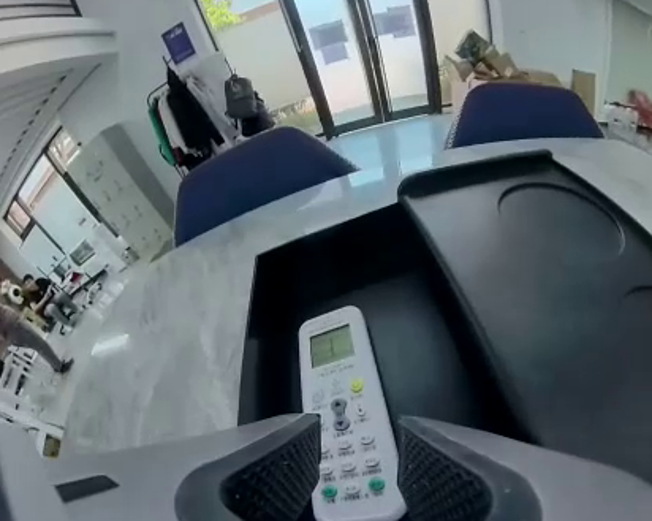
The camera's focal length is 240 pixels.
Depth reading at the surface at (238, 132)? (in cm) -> 255.6 cm.
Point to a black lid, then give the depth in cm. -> (572, 300), 6.9 cm
